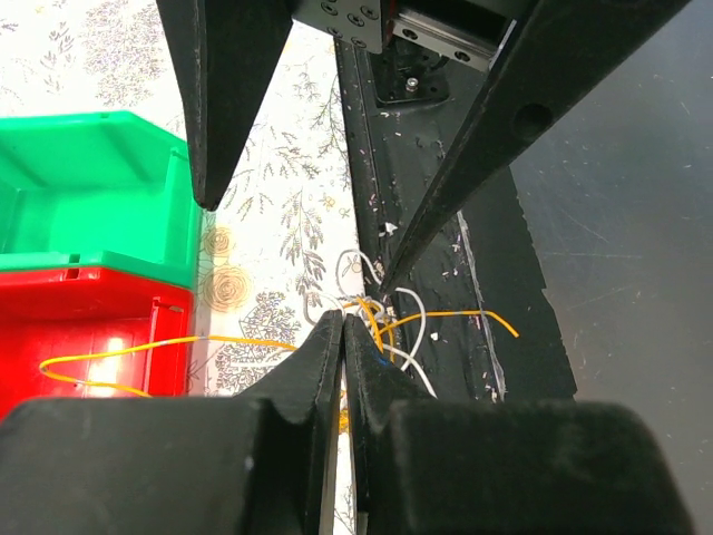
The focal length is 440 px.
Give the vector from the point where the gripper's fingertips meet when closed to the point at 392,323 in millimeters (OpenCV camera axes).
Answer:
(37, 23, 193)

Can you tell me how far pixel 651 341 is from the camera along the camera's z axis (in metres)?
0.328

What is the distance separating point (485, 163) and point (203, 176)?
94mm

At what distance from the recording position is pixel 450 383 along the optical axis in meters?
0.322

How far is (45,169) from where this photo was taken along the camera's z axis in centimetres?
35.2

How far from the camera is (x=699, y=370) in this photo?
1.051 ft

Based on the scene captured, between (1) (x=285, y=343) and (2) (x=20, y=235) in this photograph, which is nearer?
(1) (x=285, y=343)

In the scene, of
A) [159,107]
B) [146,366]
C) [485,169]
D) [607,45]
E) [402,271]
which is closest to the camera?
[607,45]

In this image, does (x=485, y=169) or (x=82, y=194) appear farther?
(x=82, y=194)

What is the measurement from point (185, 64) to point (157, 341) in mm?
209

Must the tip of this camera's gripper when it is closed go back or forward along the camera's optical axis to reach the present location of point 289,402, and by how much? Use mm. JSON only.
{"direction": "back", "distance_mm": 75}

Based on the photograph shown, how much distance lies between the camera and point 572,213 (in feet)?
1.210

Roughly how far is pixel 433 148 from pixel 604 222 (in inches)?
6.21

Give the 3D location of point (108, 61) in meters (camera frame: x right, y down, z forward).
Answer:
(-0.240, -0.210, 0.433)

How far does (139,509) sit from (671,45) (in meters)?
0.588

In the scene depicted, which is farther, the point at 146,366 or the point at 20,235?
the point at 20,235

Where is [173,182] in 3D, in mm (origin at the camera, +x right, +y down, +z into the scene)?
(-132, -67, 328)

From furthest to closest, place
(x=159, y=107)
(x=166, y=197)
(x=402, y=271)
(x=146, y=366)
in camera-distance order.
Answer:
(x=159, y=107) > (x=166, y=197) > (x=146, y=366) > (x=402, y=271)

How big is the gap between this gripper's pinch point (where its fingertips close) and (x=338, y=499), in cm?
6.6

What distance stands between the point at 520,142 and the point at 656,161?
37.5 cm

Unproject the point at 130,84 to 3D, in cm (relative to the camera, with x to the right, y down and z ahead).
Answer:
(-21.2, -18.3, 42.2)

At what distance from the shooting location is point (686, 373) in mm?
319

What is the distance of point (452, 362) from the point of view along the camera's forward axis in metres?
0.327

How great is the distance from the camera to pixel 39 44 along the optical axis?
44.2 centimetres

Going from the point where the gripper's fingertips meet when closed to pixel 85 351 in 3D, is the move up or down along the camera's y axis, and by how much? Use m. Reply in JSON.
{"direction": "down", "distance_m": 0.042}

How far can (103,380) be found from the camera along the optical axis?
317 mm

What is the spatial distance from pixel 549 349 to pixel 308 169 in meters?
0.245
